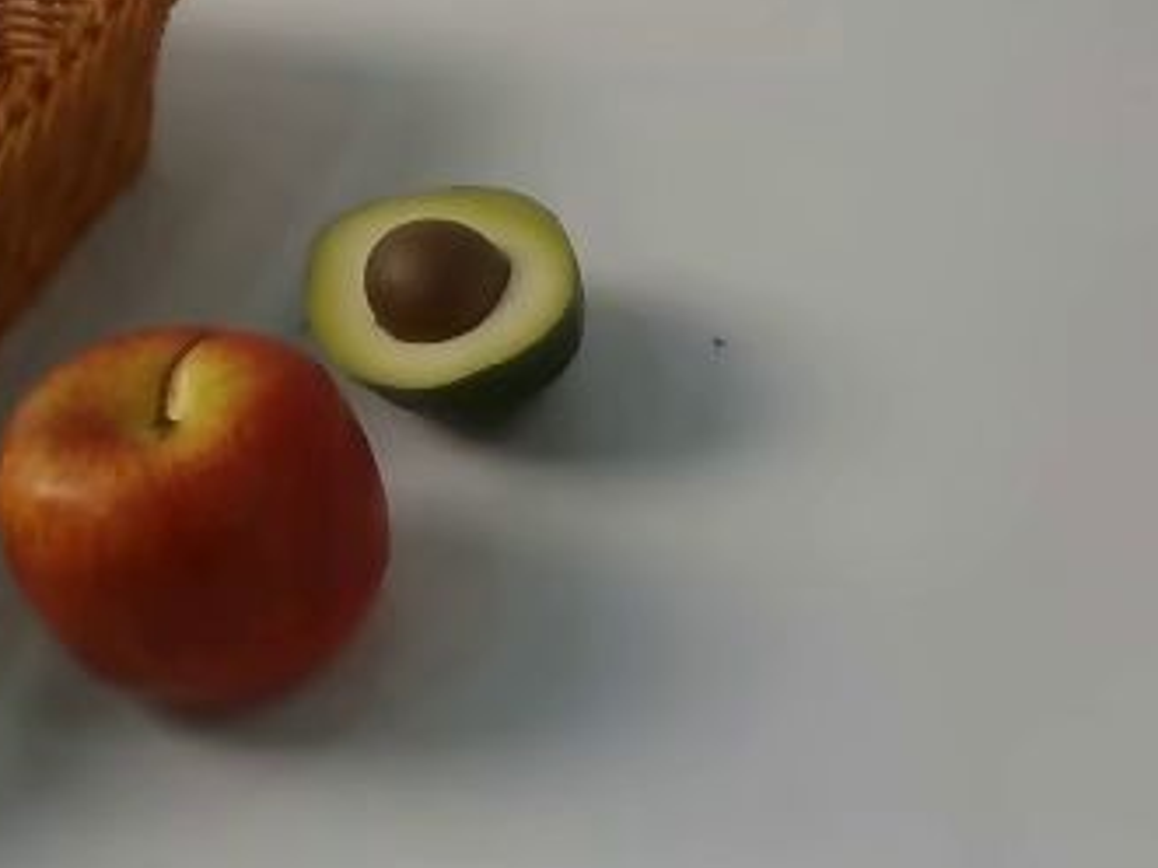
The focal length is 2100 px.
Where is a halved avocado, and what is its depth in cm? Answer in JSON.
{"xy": [446, 295], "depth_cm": 49.8}
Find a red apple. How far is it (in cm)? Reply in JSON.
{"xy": [194, 512], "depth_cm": 42.7}
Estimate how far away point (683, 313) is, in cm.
55.2
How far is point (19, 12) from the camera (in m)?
0.620
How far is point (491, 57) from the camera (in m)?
0.632
